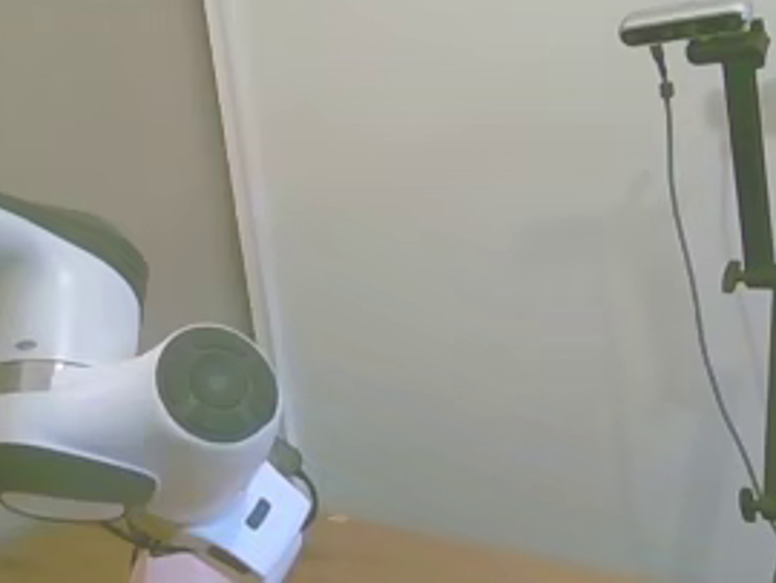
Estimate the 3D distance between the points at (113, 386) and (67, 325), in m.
0.05
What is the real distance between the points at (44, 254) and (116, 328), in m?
0.06
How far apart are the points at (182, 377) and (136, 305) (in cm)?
9.7
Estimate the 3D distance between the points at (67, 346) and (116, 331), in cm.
3.4
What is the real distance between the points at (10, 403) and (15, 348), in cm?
3.3
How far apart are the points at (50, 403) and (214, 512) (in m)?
0.14
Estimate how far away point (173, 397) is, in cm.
59.8
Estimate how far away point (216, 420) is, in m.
0.60
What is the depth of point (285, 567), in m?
0.77
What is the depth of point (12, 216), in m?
0.64
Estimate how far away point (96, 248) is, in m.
0.66
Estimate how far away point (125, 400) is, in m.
0.60
